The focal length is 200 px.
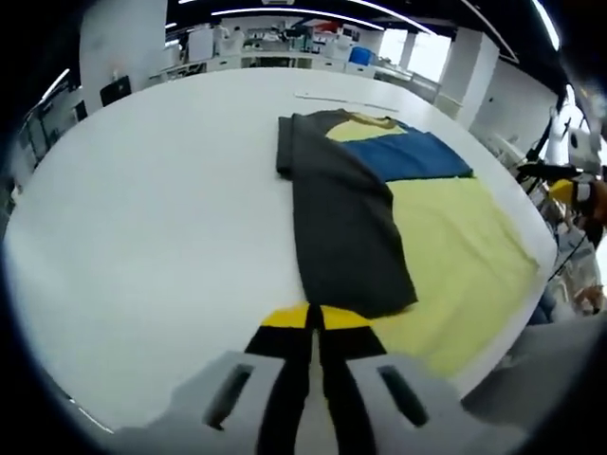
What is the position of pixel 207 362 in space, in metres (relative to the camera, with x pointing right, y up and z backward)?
(-0.067, -0.088, -0.095)

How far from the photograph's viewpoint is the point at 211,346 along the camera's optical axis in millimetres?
103

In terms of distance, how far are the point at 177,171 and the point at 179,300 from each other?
0.163 m

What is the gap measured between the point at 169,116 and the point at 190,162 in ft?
0.833

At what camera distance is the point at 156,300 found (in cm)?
11.2

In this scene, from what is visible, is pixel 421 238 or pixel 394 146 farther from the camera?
pixel 394 146

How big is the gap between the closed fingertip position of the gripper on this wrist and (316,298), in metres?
0.010

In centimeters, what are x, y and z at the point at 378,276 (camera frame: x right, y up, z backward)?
(5.2, -3.9, -14.7)

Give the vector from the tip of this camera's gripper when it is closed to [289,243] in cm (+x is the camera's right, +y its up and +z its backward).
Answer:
(-1.5, 3.6, -3.7)

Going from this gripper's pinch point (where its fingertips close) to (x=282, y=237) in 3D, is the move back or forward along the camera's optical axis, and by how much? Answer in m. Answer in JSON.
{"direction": "forward", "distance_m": 0.040}

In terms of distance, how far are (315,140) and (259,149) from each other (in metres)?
0.073

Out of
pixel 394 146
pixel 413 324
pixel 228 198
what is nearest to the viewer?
pixel 413 324

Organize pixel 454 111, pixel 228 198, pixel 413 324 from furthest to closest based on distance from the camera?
pixel 454 111
pixel 228 198
pixel 413 324

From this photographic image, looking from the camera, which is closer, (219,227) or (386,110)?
(219,227)

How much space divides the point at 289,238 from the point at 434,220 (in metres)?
0.163

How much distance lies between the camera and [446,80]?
260.2 centimetres

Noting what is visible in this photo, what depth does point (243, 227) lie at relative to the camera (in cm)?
16.5

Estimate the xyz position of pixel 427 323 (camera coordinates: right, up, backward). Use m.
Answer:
(0.091, -0.077, -0.127)

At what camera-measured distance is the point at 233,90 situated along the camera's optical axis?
1.411ft

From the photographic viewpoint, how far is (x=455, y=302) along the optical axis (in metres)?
0.139

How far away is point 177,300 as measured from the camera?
4.59 inches

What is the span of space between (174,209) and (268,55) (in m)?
2.371

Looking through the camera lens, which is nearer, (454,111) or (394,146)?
(394,146)

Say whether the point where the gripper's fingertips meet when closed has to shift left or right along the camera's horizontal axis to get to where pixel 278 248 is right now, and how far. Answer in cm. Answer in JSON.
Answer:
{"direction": "left", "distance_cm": 2.4}

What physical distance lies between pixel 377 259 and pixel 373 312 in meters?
0.045

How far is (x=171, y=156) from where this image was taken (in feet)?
0.718

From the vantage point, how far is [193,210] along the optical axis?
16.8cm
